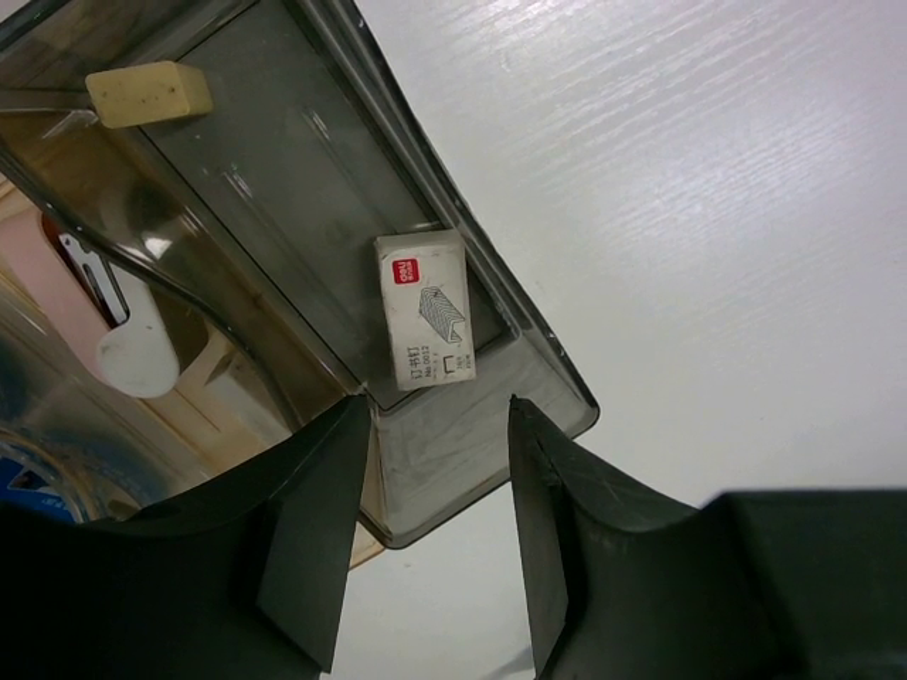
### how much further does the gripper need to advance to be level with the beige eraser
5.5 centimetres

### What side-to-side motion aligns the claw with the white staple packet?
Left by 0.5 centimetres

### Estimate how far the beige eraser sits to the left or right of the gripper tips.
Left by 7.0 centimetres

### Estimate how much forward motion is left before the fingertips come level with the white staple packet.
5.0 centimetres

